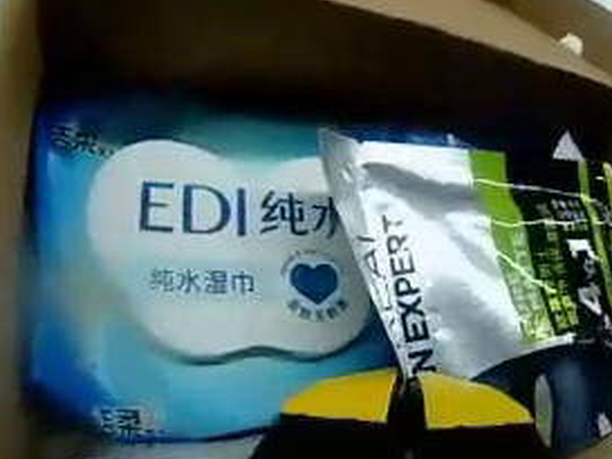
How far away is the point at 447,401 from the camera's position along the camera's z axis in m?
0.09

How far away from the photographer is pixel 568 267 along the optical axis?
15.2 cm

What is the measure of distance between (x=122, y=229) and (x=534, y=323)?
133 millimetres

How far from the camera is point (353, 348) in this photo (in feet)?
0.51

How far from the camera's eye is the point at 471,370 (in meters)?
0.12

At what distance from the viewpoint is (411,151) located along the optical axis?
14.6cm

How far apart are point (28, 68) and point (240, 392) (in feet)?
0.37

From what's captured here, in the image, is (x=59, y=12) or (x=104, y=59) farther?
(x=104, y=59)

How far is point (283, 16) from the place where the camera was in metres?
0.13

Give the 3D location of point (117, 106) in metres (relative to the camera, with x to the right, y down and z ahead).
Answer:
(-0.068, -0.040, 0.153)

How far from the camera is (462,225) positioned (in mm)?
141

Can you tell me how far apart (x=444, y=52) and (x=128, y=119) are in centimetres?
11.6

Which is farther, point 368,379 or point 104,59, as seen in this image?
point 104,59

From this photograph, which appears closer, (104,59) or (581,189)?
(104,59)

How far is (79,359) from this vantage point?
0.12 m

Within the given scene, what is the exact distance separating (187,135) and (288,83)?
0.04 meters

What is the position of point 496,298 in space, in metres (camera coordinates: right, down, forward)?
(0.056, 0.022, 0.134)

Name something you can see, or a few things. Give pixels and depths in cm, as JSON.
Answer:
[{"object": "blue wipes pack", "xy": [198, 265], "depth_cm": 14.6}]
